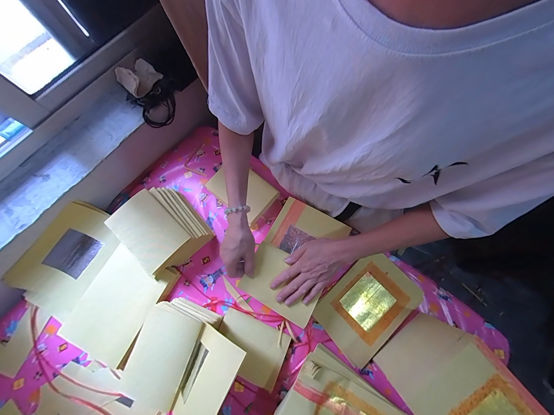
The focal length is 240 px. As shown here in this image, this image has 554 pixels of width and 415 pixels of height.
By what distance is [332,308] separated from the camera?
0.56 meters

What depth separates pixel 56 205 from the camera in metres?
0.53

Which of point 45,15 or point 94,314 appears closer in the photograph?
point 45,15

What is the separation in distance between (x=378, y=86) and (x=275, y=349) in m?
0.55

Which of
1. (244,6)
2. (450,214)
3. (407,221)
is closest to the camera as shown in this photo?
(244,6)

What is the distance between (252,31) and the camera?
25.5 cm

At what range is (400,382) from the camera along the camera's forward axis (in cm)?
42.4

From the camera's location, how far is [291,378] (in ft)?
1.74

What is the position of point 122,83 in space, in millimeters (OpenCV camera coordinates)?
(-370, -296, 565)

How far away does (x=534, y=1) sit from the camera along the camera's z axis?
0.13m

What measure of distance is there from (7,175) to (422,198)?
804mm

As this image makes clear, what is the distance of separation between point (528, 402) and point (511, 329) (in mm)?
1211

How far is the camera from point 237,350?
0.42 m

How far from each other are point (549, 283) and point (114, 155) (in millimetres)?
1831

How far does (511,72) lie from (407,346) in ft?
1.71

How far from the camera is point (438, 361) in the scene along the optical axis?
39.7 cm

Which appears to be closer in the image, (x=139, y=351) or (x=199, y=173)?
(x=139, y=351)

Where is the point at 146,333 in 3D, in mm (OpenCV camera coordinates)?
(-260, 251, 473)

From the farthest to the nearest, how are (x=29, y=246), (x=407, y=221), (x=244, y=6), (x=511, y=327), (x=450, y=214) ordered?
(x=511, y=327)
(x=29, y=246)
(x=407, y=221)
(x=450, y=214)
(x=244, y=6)

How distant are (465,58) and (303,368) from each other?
495 mm

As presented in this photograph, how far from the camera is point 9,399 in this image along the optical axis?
1.706 feet

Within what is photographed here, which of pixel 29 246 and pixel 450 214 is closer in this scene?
pixel 450 214

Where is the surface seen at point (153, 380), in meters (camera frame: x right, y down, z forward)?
(-0.233, 0.327, 0.447)
